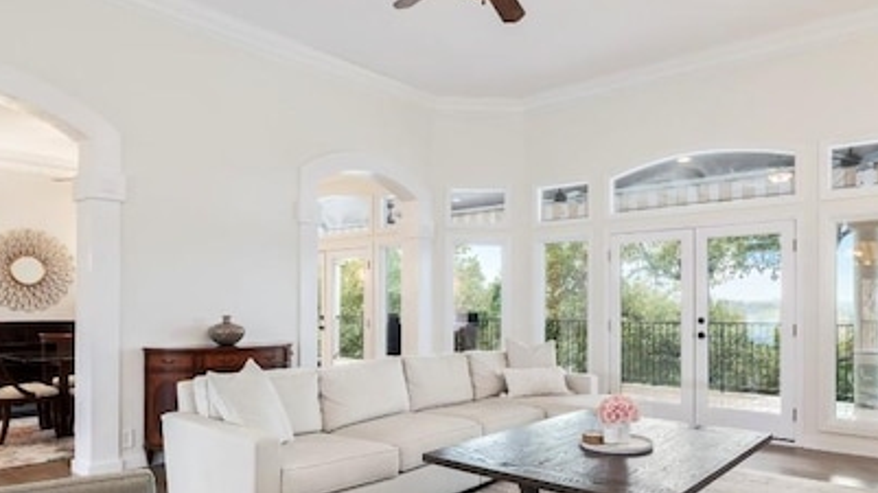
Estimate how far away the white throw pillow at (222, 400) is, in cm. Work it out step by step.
Opposite edges: (223, 372), (223, 420)
True size ≈ 25.5 cm
Apparent size = 420 − 372 = 48 px
Focal length ≈ 630 px
Distance = focal length × true size ÷ apparent size = 630 × 25.5 ÷ 48 = 334.7 cm
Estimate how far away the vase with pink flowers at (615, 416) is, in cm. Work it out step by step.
Opposite edges: (617, 394), (617, 444)
True size ≈ 25.4 cm
Apparent size = 444 − 394 = 50 px
Distance = focal length × true size ÷ apparent size = 630 × 25.4 ÷ 50 = 320.0 cm
